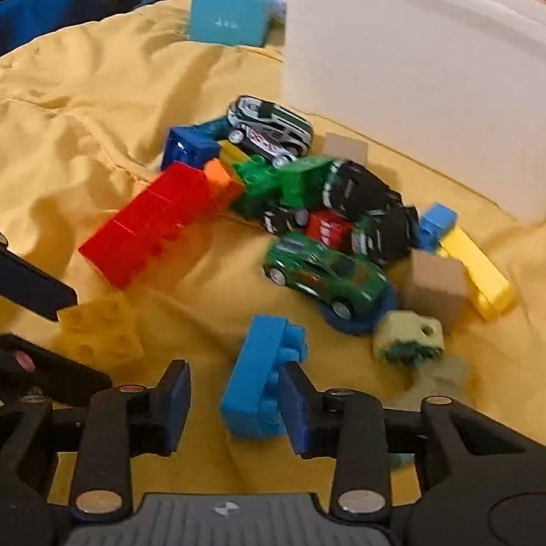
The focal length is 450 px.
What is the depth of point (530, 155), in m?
0.24
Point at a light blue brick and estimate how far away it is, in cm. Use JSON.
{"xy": [260, 372], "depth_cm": 16.2}
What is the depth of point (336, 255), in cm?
21.4
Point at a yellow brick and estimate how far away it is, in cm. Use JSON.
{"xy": [104, 326], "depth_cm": 18.2}
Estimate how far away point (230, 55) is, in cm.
40.8
